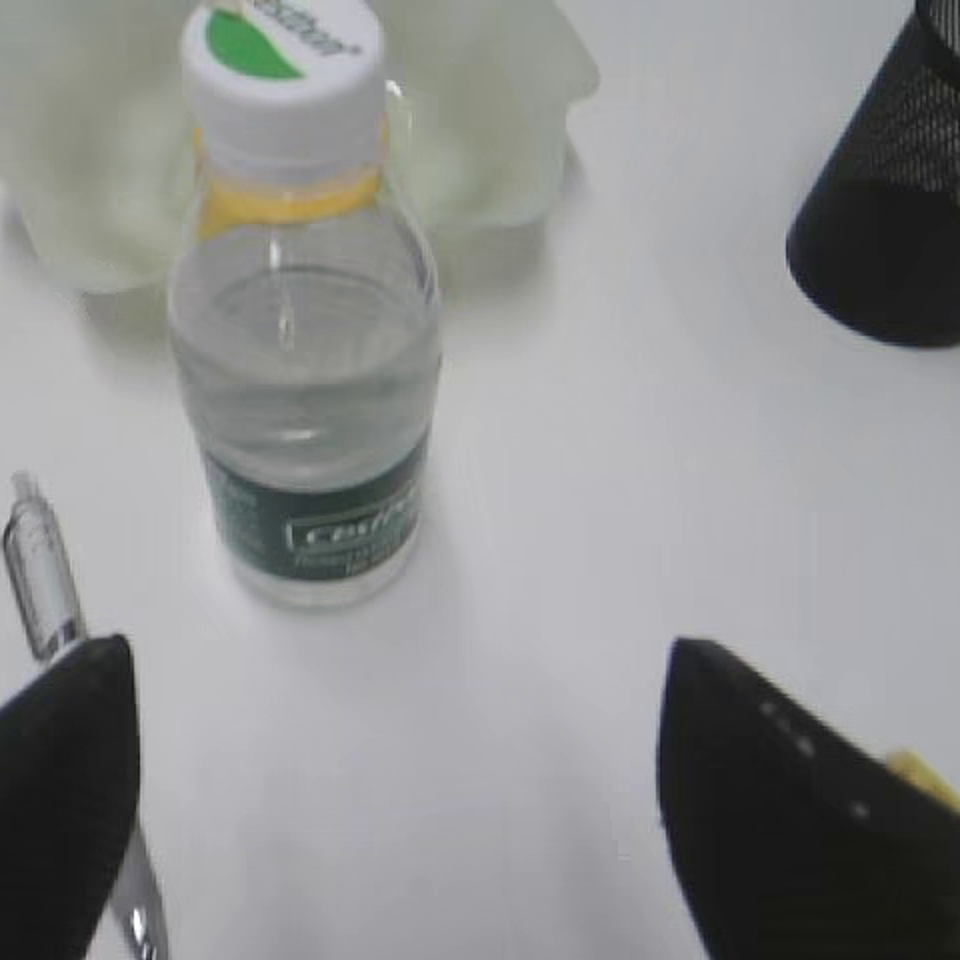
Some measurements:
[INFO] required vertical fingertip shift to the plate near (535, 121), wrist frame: up by 57 mm
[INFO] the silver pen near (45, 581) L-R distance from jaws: left by 95 mm
